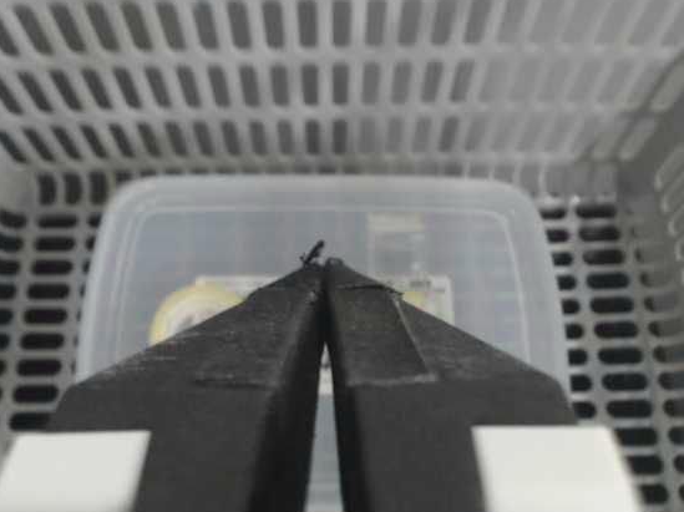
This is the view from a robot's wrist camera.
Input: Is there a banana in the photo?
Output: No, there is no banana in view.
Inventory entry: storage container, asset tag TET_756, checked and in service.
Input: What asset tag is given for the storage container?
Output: TET_756
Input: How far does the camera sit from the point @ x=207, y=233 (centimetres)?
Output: Approx. 36.3 centimeters
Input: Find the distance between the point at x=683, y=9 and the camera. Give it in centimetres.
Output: Approx. 36.2 centimeters
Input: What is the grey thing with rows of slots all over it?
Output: It is a plastic basket.
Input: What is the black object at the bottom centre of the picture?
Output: It is a pair of black gripper fingers with their tips close together.
